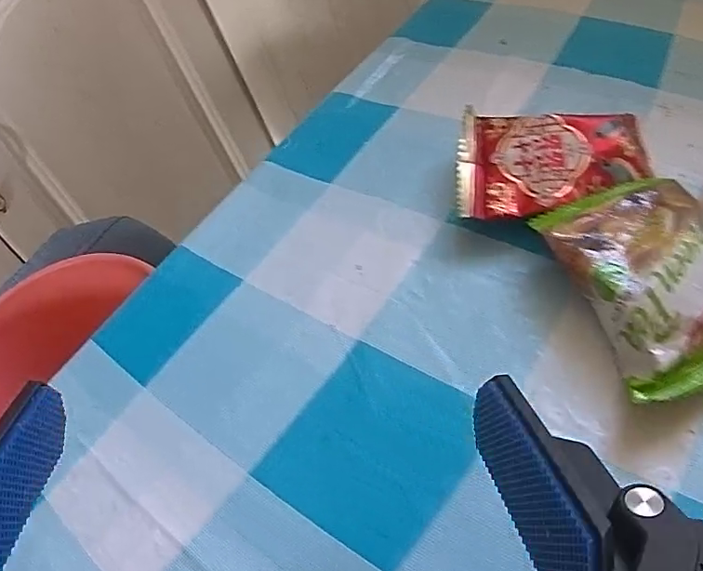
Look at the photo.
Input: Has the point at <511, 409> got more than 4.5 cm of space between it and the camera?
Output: yes
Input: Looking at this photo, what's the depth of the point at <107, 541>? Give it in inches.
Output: 6.4
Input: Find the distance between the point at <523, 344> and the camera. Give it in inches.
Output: 6.8
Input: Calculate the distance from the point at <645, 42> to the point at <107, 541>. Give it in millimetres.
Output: 323
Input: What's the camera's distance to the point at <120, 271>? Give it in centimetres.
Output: 37.7
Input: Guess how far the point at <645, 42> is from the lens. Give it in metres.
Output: 0.249
